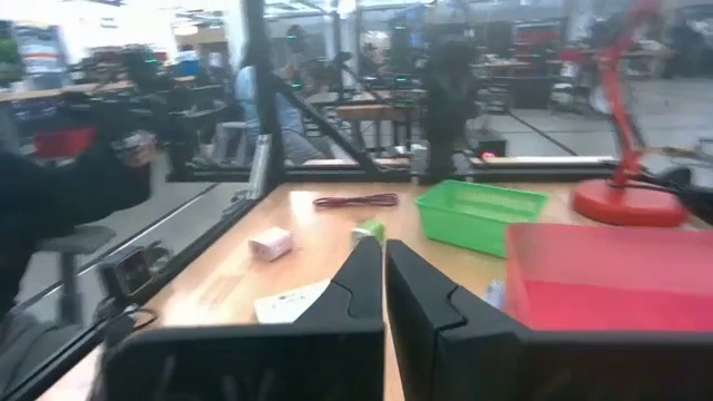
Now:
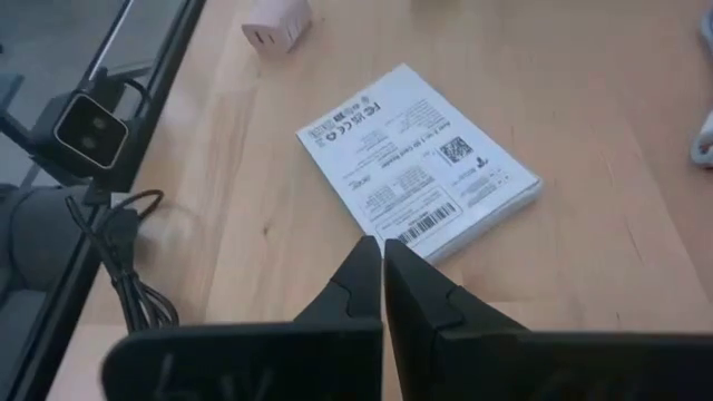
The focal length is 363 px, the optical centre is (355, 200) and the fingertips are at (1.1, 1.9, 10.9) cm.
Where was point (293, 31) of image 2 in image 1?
[278, 251]
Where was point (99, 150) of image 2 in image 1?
[130, 283]
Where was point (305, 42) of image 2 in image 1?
[283, 259]
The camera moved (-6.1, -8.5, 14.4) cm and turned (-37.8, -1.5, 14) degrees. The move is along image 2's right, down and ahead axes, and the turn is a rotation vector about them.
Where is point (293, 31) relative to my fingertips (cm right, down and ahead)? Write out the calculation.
Match in image 1: (278, 251)
Lens distortion: small
Without the rotation = (278, 251) rotated by (37.8, 1.5, -14) degrees = (263, 15)
Shift in x = 263 − 293 = -30 px
Pixels from centre = 263 − 355 = -92 px
Depth = (focal length × move right − pixels from centre × move ahead) / shift = (363 × (-6.1) − (-92) × 14.4) / (-30) = (-2214.3 − (-1324.8)) / (-30) = -889.5 / (-30) = 29.6 cm
Right of the camera = (x − centre x) × depth / focal length = (293 − 355) × 29.6 / 363 = -5.1 cm
Down from the camera = (y − centre y) × depth / focal length = (31 − 200) × 29.6 / 363 = -13.8 cm
From the fingertips = (right, down, depth) − fingertips = (-5.1, -13.8, 29.6) − (1.1, 1.9, 10.9) = (-6.2, -15.7, 18.7) cm
Is that point where the fingertips would close? no
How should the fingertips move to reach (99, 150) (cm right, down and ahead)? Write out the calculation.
Match in image 1: (130, 283)
Lens distortion: small
Without the rotation = (130, 283) rotated by (37.8, 1.5, -14) degrees = (135, 90)
Shift in y = 90 − 150 = -60 px
Pixels from centre = 90 − 200 = -110 px
Depth = (focal length × move down − pixels from centre × move ahead) / shift = (363 × (-8.5) − (-110) × 14.4) / (-60) = (-3085.5 − (-1584)) / (-60) = -1501.5 / (-60) = 25.0 cm
Right of the camera ≈ -17.9 cm
Down from the camera ≈ -3.5 cm
From the fingertips = (right, down, depth) − fingertips = (-17.9, -3.5, 25.0) − (1.1, 1.9, 10.9) = (-19.0, -5.4, 14.1) cm
Is that point where the fingertips would close? no
